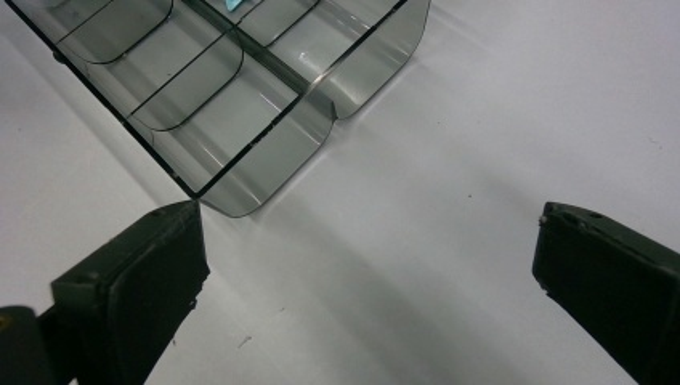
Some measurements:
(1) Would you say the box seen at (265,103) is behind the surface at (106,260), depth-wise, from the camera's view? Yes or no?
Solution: yes
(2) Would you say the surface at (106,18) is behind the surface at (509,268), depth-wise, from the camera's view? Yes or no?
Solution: yes
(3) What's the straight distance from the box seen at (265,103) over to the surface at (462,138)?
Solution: 3.7 inches
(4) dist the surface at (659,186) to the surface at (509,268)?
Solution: 2.9 inches
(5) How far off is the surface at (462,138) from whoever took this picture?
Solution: 6.2 inches
